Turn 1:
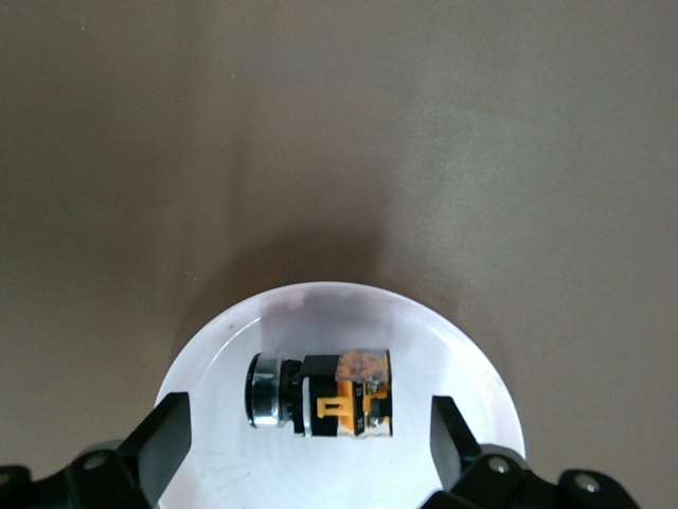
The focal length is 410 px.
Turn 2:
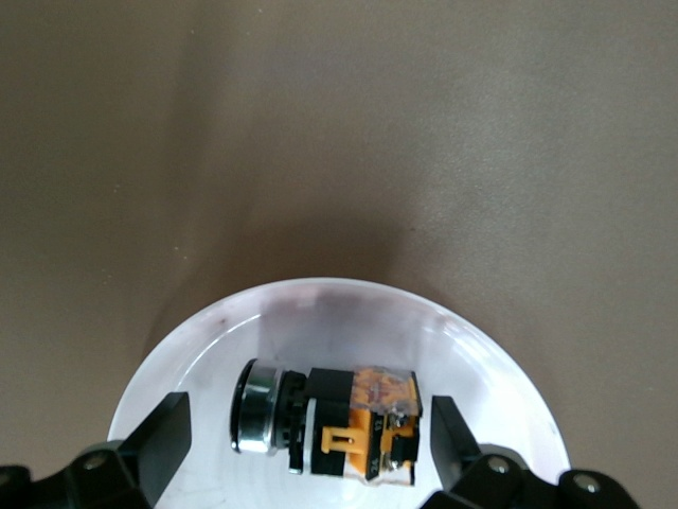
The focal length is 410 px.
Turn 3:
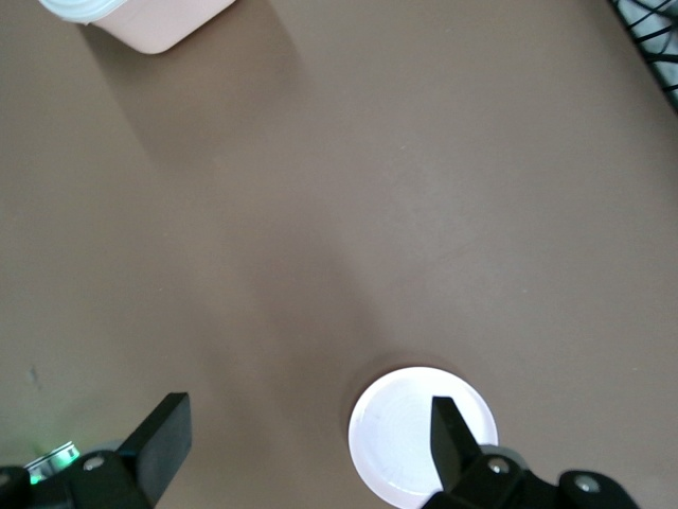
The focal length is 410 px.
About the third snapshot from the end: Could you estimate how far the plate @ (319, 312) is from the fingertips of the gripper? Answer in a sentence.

The straight-line distance between the gripper tips and the plate @ (319, 312) is 1.9 inches.

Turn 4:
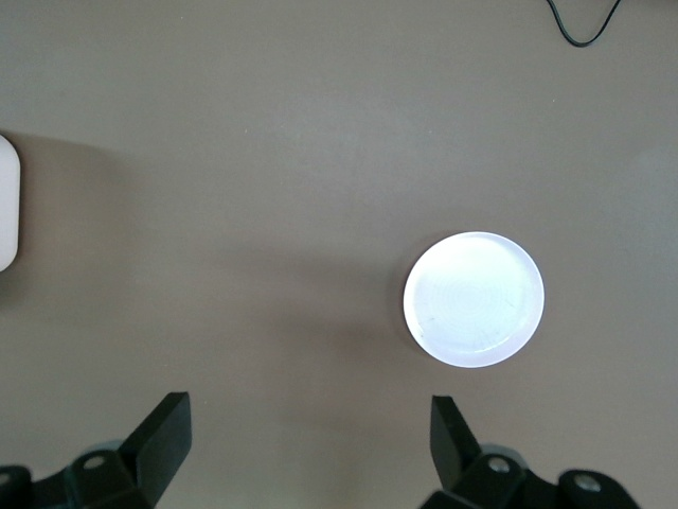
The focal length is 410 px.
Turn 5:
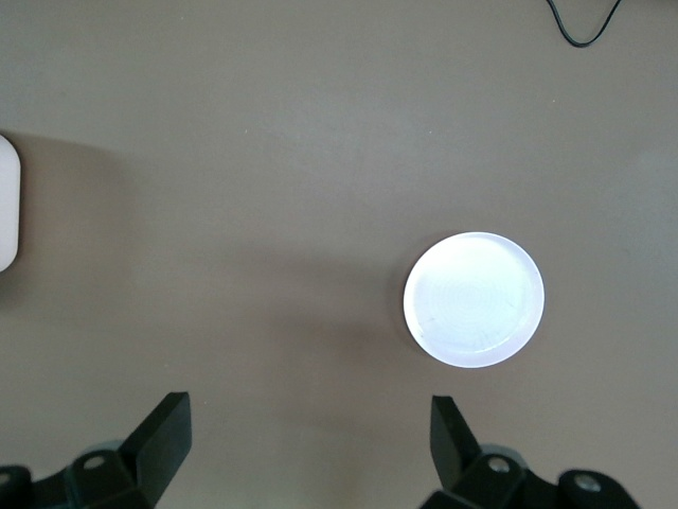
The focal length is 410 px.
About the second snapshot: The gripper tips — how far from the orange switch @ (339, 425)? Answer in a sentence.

The Euclidean distance from the gripper fingertips to the orange switch @ (339, 425) is 1.0 inches.

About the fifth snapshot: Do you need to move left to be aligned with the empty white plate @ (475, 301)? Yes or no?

No

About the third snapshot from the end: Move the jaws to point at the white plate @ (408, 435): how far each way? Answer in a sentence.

The sideways and vertical offset from the gripper's axis to the white plate @ (408, 435) is 4.0 inches right and 8.5 inches down.

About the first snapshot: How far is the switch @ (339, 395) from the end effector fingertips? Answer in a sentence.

The Euclidean distance from the gripper fingertips to the switch @ (339, 395) is 0.8 inches.

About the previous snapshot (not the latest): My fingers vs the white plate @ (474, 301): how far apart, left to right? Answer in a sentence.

The left/right displacement of the white plate @ (474, 301) relative to the tool tip is 7.7 inches right.

